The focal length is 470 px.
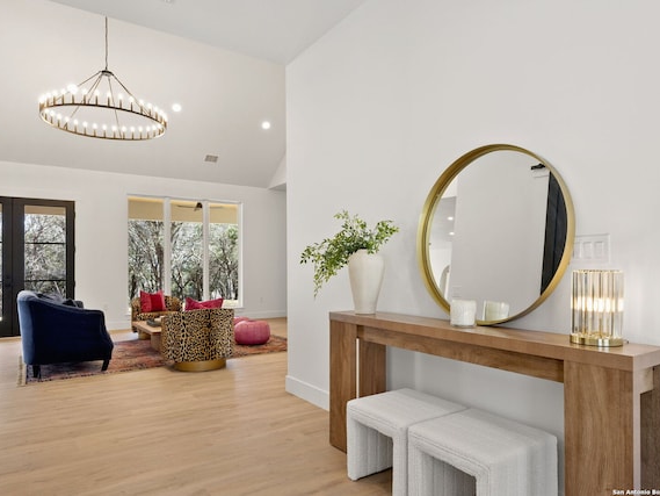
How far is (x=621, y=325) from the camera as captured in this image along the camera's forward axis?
1.71 meters

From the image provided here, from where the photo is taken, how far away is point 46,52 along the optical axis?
627 cm

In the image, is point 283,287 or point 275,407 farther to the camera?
point 283,287

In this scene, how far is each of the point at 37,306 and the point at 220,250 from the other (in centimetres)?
514

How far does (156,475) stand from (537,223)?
7.72 feet

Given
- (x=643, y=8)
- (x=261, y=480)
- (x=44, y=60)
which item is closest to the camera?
(x=643, y=8)

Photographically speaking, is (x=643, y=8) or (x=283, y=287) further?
(x=283, y=287)

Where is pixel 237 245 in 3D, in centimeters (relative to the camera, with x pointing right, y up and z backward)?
(-196, 5, -992)

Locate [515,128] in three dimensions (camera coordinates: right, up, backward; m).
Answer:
(0.90, 0.58, -2.25)

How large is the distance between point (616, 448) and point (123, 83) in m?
7.48

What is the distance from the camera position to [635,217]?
1.80 metres

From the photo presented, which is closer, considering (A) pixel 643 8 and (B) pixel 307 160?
(A) pixel 643 8

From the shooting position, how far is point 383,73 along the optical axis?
313 centimetres

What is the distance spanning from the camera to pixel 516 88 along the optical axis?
2245 mm

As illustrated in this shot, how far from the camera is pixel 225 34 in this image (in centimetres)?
368

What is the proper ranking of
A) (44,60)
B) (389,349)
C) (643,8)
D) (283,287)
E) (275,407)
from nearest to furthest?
(643,8) < (389,349) < (275,407) < (44,60) < (283,287)

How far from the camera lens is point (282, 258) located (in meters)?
10.4

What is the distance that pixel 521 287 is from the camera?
2.21m

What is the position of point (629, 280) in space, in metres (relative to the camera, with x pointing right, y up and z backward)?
(1.19, -0.13, -1.83)

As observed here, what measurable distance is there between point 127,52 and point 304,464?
6.15 metres

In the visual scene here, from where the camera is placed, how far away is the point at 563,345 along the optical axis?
172cm

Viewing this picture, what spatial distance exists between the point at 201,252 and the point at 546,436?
8379 millimetres

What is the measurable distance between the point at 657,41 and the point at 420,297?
5.51ft
